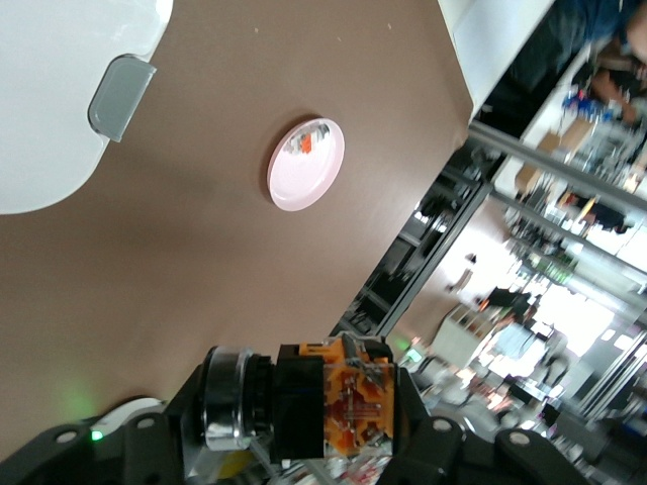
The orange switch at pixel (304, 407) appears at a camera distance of 128 millimeters.
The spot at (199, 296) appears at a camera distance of 734 millimeters.
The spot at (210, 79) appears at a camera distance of 506 millimeters.
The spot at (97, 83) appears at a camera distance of 276 millimeters.
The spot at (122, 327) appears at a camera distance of 638 millimeters.
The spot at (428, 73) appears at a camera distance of 874 millimeters.
